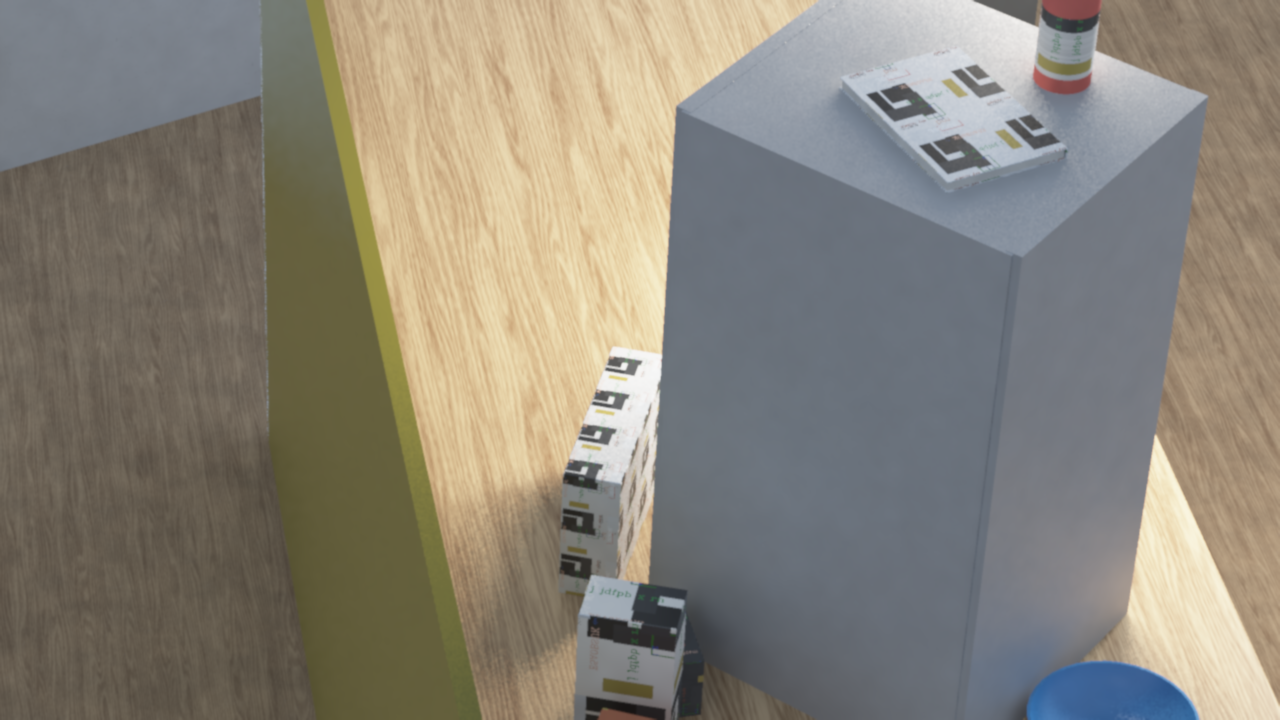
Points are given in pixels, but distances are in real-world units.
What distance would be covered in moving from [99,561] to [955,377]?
2.07 meters

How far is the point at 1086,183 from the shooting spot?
3429 millimetres

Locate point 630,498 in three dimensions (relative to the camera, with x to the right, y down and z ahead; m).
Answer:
(-0.009, 0.137, 3.885)

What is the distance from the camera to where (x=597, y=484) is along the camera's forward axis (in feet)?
12.52

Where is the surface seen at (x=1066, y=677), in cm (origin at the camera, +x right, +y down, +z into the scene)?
(41.2, 30.7, 380.0)

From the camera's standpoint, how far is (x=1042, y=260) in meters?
3.38

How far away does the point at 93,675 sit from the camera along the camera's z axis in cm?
506.1

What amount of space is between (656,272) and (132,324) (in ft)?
4.96

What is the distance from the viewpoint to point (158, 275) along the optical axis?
18.882 feet

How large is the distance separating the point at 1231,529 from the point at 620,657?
193.1 cm

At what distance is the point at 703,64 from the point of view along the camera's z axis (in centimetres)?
468.6

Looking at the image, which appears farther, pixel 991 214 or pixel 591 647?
pixel 591 647

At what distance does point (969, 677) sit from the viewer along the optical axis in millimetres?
3627

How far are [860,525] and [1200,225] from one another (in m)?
2.47

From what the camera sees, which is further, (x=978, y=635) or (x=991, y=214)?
(x=978, y=635)

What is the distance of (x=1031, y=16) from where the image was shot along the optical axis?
5107mm

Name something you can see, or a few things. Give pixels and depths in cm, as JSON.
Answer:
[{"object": "box", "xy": [610, 472], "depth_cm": 382.2}]

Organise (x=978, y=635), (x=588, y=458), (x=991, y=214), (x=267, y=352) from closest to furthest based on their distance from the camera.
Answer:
(x=991, y=214) < (x=978, y=635) < (x=588, y=458) < (x=267, y=352)
